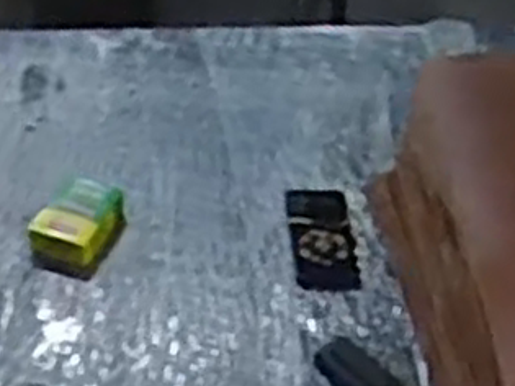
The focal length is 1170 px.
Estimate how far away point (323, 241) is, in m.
1.433
